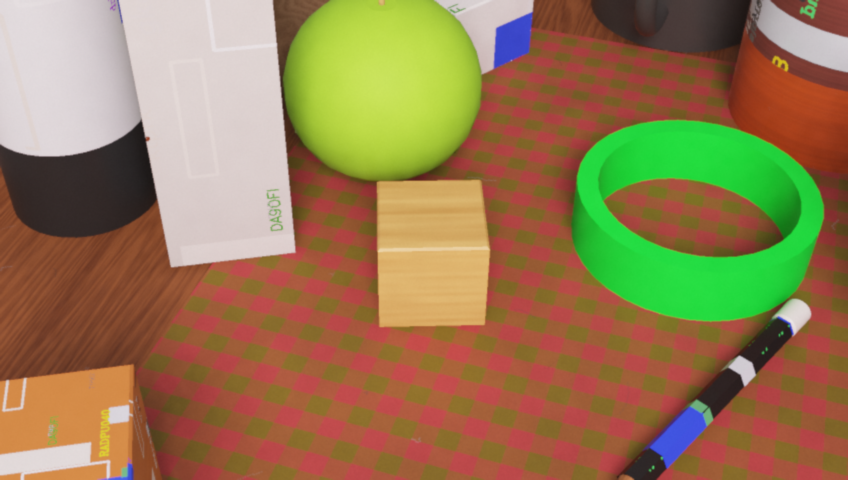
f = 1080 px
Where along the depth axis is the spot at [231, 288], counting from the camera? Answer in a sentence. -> The spot at [231, 288] sits about 40.1 centimetres away.
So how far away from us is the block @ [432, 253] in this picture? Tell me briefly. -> About 36.4 centimetres from the camera.
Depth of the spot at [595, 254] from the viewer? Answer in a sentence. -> I'd estimate 40.2 centimetres.
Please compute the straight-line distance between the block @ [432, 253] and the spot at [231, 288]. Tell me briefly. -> Around 8.4 centimetres, point to point.
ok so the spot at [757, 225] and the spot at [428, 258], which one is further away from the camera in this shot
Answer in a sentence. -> The spot at [757, 225] is farther.
